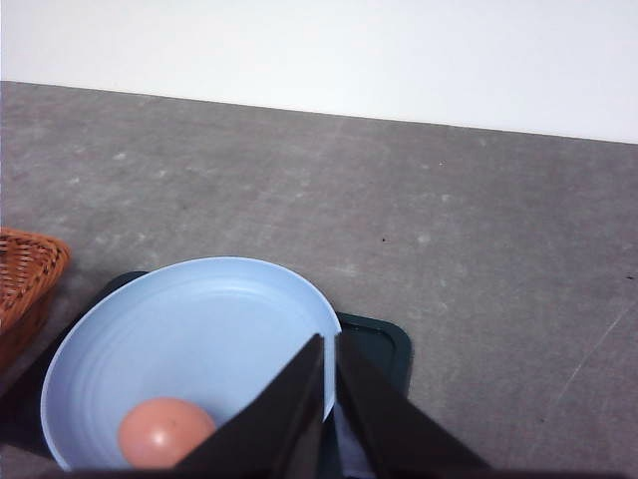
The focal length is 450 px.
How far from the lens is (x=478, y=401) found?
1.044ft

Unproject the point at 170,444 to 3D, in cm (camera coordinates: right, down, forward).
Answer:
(-8.6, 11.4, 25.0)

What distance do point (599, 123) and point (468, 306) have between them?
394mm

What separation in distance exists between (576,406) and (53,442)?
336 millimetres

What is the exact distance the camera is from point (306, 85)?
68.6 centimetres

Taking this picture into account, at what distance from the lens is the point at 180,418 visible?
260 mm

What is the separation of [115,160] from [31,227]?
0.147 metres

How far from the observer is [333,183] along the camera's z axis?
1.789 ft

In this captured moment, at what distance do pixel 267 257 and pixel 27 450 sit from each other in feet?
0.767

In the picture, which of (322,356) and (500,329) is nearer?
(322,356)

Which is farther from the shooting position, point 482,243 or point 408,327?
point 482,243

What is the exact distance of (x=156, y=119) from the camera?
692 millimetres

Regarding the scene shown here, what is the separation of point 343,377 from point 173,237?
40.7cm

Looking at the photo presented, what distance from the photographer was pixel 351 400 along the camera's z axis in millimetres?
86

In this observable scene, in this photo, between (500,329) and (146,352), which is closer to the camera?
(146,352)

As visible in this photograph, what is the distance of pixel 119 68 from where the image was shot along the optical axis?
754 millimetres

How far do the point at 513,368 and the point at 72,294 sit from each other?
375 millimetres

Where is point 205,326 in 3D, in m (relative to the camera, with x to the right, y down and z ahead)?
(-0.097, 0.071, 0.361)

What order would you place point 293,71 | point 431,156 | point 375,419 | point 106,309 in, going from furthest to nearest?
point 293,71 > point 431,156 > point 106,309 > point 375,419

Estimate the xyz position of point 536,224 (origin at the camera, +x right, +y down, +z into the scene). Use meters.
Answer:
(0.221, -0.015, 0.478)

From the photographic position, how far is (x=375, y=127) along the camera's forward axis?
665 mm

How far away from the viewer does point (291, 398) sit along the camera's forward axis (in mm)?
86

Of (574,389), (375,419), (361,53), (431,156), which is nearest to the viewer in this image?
(375,419)
